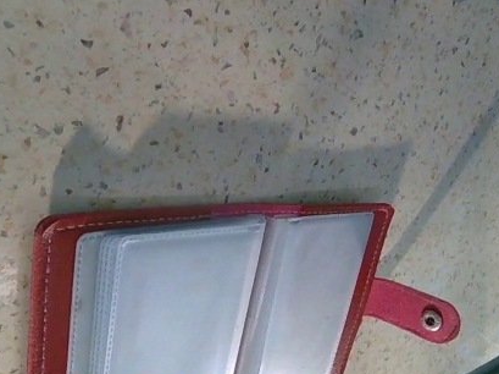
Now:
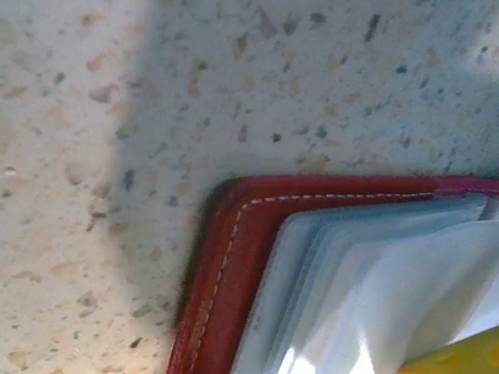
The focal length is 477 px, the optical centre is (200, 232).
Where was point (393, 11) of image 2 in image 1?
[132, 112]
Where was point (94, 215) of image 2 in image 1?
out of view
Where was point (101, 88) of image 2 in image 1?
out of view
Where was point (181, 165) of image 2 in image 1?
[4, 212]
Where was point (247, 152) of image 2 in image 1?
[49, 201]
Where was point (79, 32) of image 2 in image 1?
out of view
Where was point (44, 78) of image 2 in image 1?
out of view
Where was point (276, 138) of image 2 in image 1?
[69, 192]
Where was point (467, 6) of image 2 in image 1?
[192, 101]
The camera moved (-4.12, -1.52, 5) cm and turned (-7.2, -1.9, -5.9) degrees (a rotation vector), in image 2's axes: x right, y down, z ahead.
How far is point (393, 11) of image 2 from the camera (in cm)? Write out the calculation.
In image 1: (132, 112)
Lens distortion: small
Without the rotation = (132, 112) rotated by (7.2, 1.9, 5.9) degrees = (162, 41)
Disparity in x = 162 − 393 = -231 px
Pixels from centre = 162 − 200 = -38 px
Depth = (focal length × move right − pixels from centre × move ahead) / disparity = (477 × (-4.12) − (-38) × 5) / (-231) = (-1965.24 − (-190)) / (-231) = -1775.24 / (-231) = 7.7 cm
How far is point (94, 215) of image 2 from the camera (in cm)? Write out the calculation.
In image 1: out of view, so can't triangulate
Estimated depth ≈ 6.5 cm
